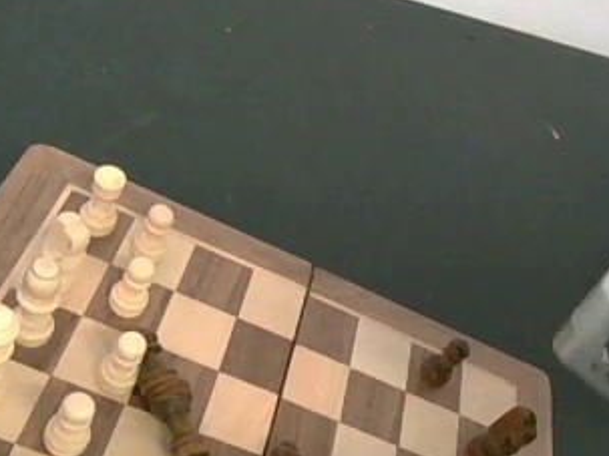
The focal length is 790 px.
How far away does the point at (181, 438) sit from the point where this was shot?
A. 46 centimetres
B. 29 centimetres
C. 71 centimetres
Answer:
B
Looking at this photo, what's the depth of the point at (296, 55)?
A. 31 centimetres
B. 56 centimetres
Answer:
B
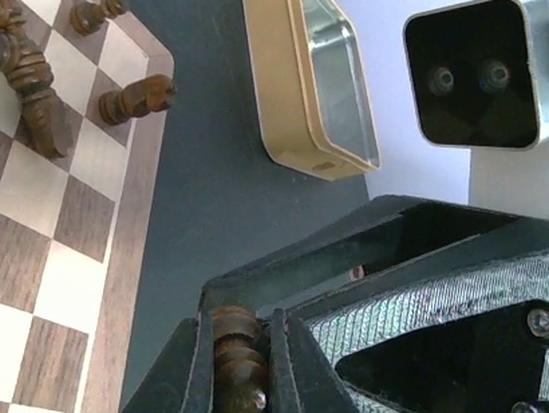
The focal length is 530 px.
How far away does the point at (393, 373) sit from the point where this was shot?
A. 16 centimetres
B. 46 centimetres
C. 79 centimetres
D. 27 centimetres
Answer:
A
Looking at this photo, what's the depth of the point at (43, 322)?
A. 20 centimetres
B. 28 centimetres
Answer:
A
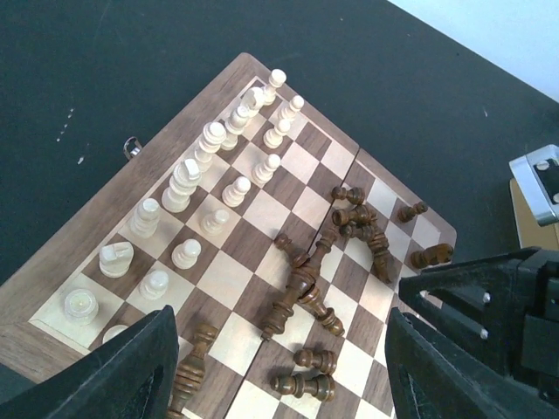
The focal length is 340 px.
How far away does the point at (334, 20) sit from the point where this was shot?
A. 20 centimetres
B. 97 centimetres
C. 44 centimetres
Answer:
C
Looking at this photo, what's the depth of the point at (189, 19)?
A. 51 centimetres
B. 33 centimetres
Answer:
B
